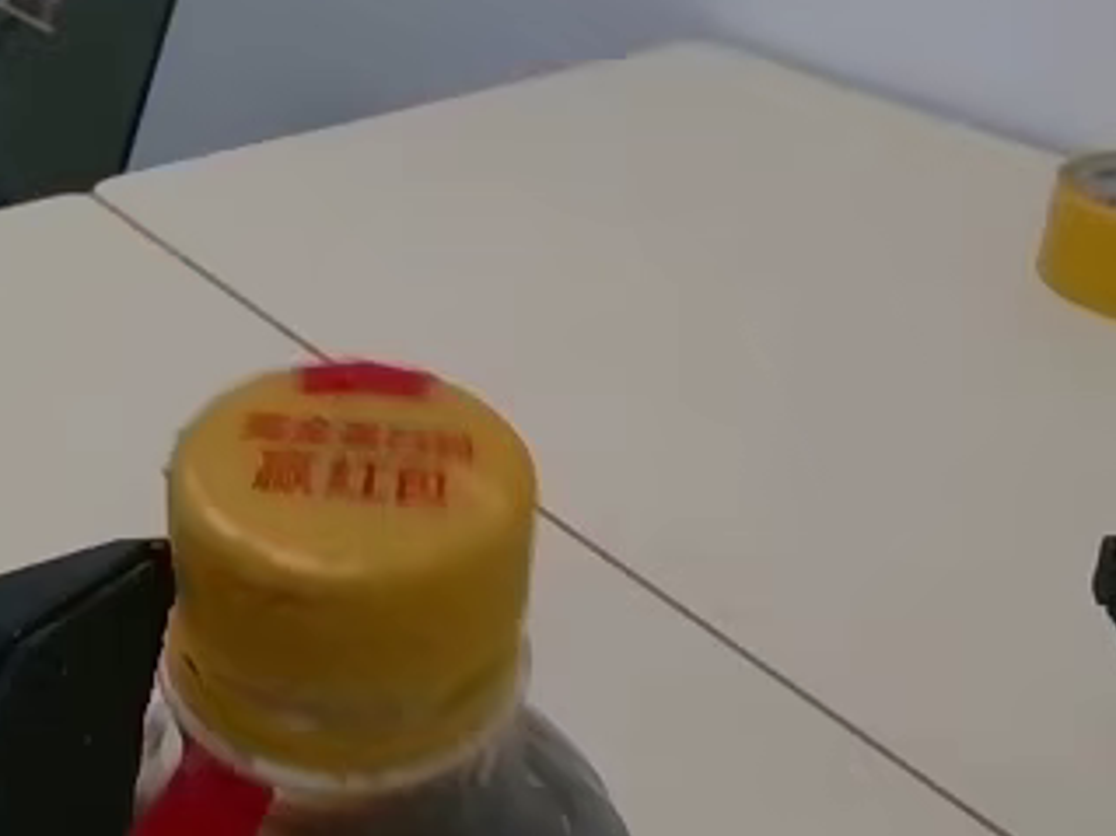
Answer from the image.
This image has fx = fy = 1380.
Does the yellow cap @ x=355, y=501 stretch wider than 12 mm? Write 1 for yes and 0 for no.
1

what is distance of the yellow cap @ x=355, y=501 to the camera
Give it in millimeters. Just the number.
95

